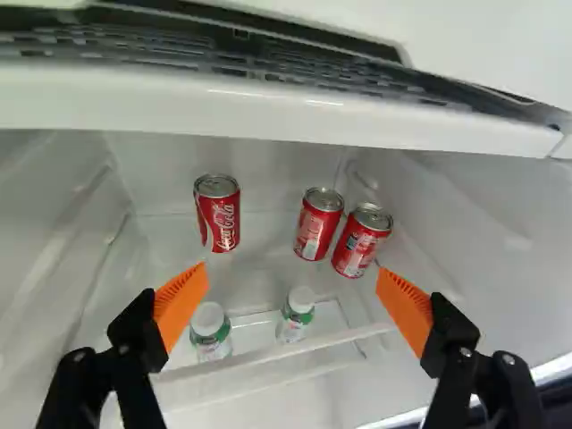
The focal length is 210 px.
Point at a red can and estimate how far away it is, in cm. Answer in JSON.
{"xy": [216, 214], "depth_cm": 27.2}
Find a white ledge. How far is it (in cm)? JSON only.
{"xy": [269, 107], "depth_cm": 6.9}
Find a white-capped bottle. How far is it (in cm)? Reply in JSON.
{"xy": [210, 330], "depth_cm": 27.1}
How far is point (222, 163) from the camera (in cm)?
35.3
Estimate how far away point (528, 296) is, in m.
0.174
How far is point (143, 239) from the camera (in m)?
0.381
